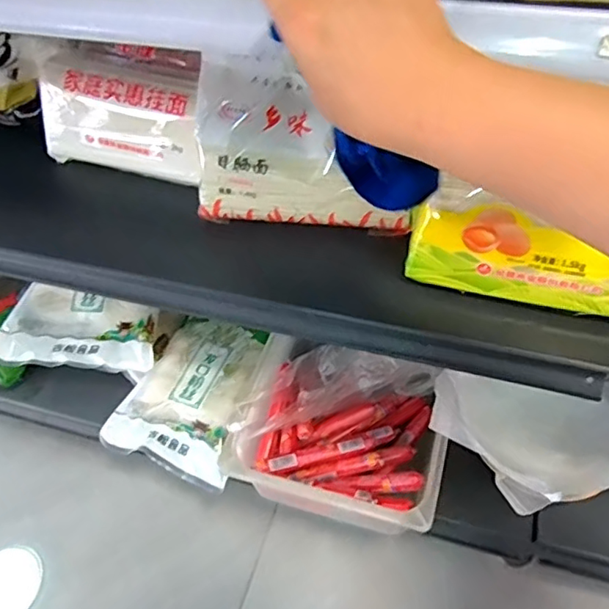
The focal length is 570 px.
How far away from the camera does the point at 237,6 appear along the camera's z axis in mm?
380

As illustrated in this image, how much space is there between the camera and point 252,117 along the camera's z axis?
586 millimetres

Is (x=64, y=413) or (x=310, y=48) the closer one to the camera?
(x=310, y=48)

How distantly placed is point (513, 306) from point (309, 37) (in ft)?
1.209

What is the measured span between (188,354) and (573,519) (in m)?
0.537

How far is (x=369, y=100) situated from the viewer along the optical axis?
284 mm

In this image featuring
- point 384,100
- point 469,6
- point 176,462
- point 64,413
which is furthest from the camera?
point 64,413

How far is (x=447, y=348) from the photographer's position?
550 millimetres

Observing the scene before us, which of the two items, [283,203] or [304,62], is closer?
[304,62]

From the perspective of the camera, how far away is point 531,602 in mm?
733

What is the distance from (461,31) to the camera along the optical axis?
0.346 meters

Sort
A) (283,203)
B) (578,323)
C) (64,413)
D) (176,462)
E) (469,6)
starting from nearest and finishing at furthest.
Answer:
(469,6) → (578,323) → (283,203) → (176,462) → (64,413)

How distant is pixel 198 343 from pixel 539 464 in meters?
0.470

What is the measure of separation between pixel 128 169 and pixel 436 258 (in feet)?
1.356

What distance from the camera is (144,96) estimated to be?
66.4 cm

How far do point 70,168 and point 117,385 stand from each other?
1.027 ft

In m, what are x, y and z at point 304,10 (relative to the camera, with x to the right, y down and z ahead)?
(0.000, -0.147, 0.284)

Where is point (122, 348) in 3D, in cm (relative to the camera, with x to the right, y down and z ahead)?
(-24.6, 6.0, 76.4)

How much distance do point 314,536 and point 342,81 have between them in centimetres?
65.0

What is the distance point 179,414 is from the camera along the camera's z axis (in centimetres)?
75.5

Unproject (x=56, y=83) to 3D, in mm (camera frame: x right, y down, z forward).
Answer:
(-302, -269, 689)

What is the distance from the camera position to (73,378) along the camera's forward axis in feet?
2.799

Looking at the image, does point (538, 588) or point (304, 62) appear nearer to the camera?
point (304, 62)
